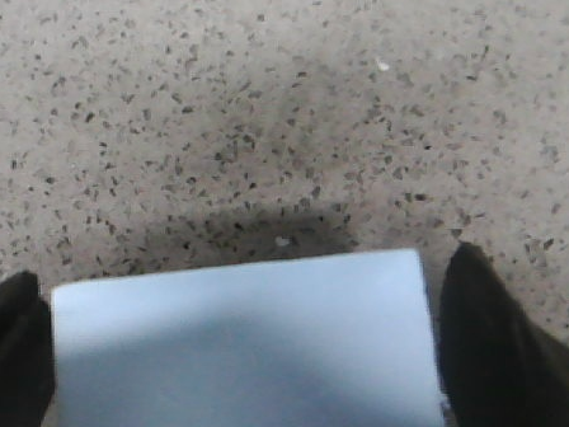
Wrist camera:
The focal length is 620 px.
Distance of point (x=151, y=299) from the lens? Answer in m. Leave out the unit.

0.096

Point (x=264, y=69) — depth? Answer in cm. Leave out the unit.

16.3

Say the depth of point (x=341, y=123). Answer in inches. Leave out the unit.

6.4

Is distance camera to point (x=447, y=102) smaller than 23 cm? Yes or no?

Yes.

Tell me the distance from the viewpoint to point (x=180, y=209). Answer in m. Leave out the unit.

0.156

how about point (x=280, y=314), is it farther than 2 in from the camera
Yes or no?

Yes.

